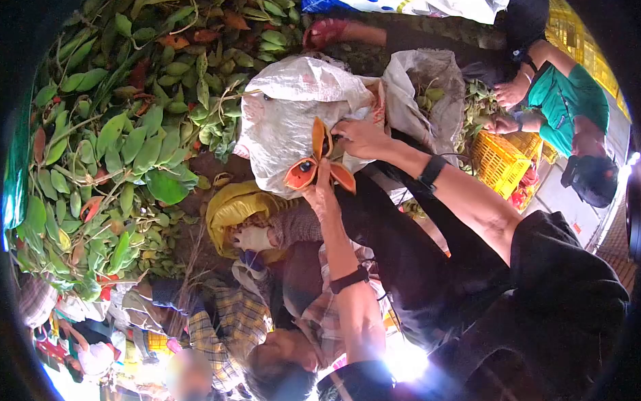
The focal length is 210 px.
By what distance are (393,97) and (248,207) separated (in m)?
0.512

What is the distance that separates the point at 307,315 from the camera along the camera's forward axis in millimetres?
473

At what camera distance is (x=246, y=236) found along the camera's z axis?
67.1 centimetres

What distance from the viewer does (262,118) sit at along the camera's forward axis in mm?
447

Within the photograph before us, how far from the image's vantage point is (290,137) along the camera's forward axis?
0.432 metres

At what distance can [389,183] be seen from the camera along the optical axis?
61.2 centimetres

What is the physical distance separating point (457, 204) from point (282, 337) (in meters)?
0.500

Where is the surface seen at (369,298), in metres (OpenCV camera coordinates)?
(0.085, 0.168, 0.327)

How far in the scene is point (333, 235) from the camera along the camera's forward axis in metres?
0.372

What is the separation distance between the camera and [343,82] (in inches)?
14.26

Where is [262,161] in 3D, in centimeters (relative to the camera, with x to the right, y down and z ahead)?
(-13.1, -8.7, 45.4)

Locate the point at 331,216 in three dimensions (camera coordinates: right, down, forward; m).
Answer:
(0.020, 0.029, 0.376)

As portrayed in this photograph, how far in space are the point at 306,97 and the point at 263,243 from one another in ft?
1.482

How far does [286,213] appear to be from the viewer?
0.650 metres

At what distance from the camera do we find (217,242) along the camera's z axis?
0.814 meters
